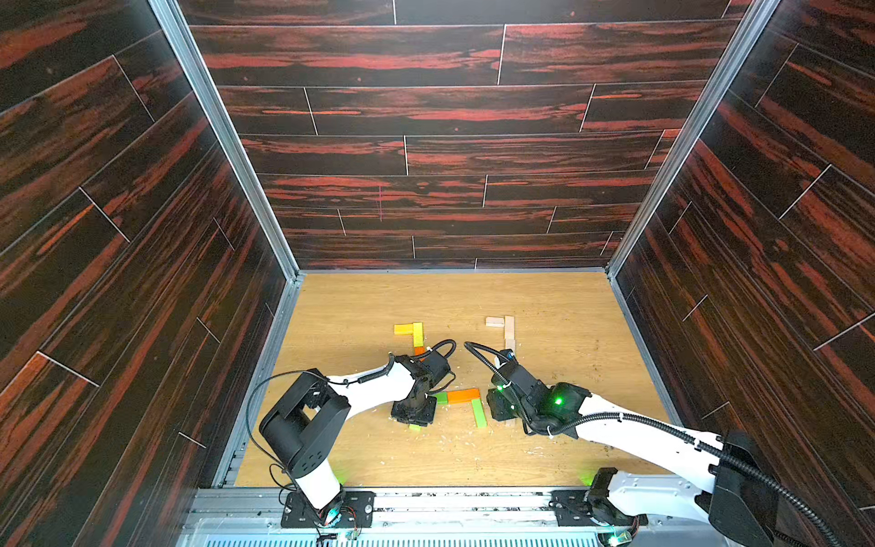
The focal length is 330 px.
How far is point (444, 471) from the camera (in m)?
0.806
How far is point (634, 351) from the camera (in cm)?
101.8
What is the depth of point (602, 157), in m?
0.919
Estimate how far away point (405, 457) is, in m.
0.825
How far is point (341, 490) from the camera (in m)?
0.650
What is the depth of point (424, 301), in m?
1.134
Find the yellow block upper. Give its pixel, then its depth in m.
(417, 342), 1.018 m
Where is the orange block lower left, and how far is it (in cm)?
(467, 394), 90.2 cm
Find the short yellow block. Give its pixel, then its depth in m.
(399, 330), 1.040 m
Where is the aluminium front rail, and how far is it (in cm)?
(226, 516), 74.1 cm
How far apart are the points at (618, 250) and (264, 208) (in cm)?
116.9
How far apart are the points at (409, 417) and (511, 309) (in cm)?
52.7
